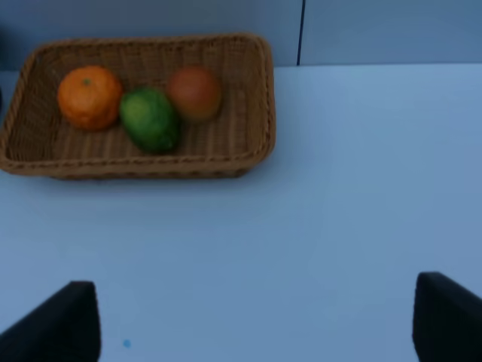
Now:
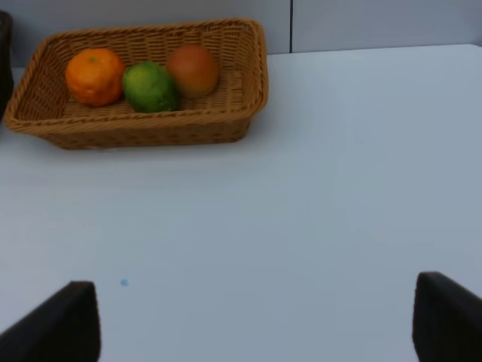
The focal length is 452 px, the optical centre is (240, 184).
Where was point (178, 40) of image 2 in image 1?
[178, 55]
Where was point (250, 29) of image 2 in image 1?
[256, 48]
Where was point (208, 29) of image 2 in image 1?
[211, 44]
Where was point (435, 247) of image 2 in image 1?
hidden
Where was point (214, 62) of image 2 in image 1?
[217, 86]
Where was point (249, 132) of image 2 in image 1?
[253, 165]
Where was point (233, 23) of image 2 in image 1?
[238, 39]
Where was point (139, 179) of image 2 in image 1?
[139, 220]
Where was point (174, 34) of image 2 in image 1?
[174, 48]
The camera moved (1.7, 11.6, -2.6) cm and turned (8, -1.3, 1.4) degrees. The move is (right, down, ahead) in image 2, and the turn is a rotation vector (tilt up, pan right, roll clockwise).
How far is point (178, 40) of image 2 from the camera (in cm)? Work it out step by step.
In image 1: (178, 55)
Lens distortion: small
Without the rotation = (178, 55) rotated by (-8, 1.3, -1.4) degrees = (188, 123)
Shift in y = 123 − 40 = 83 px
Pixels from centre = 123 − 184 = -61 px
Depth = (focal length × move down − pixels from centre × move ahead) ÷ shift = (452 × 11.6 − (-61) × (-2.6)) ÷ 83 = (5243.2 − 158.6) ÷ 83 = 5084.6 ÷ 83 = 61.3 cm
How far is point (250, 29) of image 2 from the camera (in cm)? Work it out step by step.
In image 1: (256, 48)
Lens distortion: small
Without the rotation = (256, 48) rotated by (-8, 1.3, -1.4) degrees = (263, 114)
Shift in y = 114 − 29 = 85 px
Pixels from centre = 114 − 184 = -70 px
Depth = (focal length × move down − pixels from centre × move ahead) ÷ shift = (452 × 11.6 − (-70) × (-2.6)) ÷ 85 = (5243.2 − 182) ÷ 85 = 5061.2 ÷ 85 = 59.5 cm
